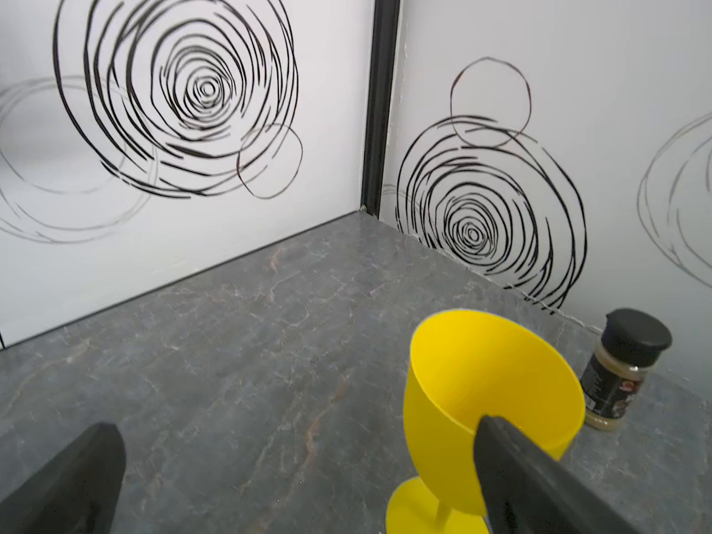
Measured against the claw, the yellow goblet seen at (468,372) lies right.
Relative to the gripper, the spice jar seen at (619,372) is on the right.
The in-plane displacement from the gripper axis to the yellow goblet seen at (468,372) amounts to 10.6 cm right and 9.7 cm down.
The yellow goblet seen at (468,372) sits 23.9 cm from the camera.
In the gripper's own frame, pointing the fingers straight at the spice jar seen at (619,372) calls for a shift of 26.7 cm right and 15.7 cm down.
